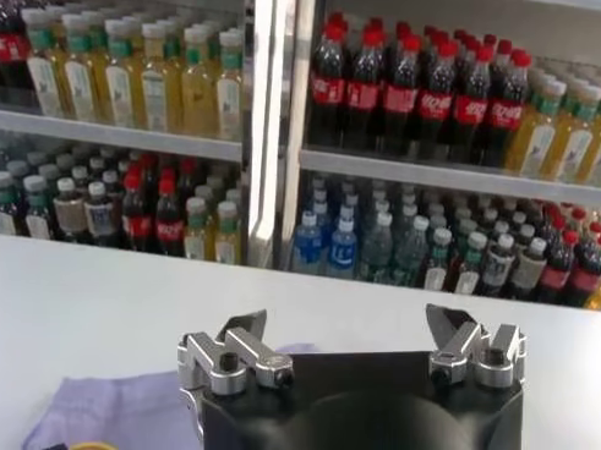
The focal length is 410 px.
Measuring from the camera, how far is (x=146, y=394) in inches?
8.92

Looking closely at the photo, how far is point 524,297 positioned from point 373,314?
752mm

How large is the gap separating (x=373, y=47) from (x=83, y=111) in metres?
0.587

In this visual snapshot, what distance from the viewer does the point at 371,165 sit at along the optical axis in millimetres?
802

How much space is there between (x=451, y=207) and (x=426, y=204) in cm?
7.4

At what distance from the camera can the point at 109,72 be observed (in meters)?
0.813

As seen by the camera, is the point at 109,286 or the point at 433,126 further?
the point at 433,126

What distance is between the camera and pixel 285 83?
27.06 inches

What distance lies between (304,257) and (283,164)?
23.8 cm

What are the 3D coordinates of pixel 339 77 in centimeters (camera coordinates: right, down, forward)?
(7.5, -27.8, 76.5)

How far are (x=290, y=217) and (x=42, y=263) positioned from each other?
565 millimetres

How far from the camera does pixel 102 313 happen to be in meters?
0.278

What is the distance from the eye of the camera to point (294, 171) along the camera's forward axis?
0.808m

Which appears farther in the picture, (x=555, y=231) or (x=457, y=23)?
(x=457, y=23)

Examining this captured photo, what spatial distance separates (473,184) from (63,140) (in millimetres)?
1049

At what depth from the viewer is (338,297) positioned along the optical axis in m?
0.308

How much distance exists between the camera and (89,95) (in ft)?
2.737

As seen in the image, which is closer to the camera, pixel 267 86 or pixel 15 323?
pixel 15 323

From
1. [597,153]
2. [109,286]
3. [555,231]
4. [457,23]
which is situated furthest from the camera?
[457,23]

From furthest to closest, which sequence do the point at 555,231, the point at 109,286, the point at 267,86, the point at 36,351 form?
the point at 555,231 > the point at 267,86 > the point at 109,286 > the point at 36,351

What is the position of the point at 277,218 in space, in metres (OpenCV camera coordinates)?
(-0.046, -0.014, 0.851)

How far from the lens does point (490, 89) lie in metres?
0.747

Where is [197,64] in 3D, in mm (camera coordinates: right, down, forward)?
(-194, -307, 798)
